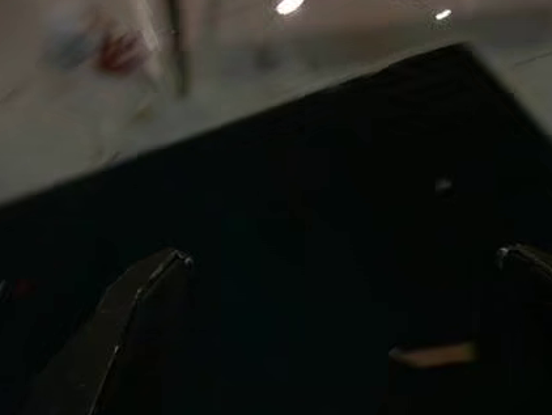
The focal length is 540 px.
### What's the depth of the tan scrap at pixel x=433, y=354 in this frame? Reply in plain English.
Depth: 0.825 m.

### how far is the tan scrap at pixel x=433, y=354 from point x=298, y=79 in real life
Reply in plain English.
Straight line: 0.697 m.

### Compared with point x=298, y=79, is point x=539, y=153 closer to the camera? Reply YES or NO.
YES

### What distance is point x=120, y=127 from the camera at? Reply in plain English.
Somewhere near 1.263 m.

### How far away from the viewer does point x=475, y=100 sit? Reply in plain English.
Depth: 1.096 m.

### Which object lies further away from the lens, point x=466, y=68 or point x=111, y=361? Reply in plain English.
The farther one is point x=466, y=68.

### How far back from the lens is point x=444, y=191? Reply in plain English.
About 0.980 m from the camera.

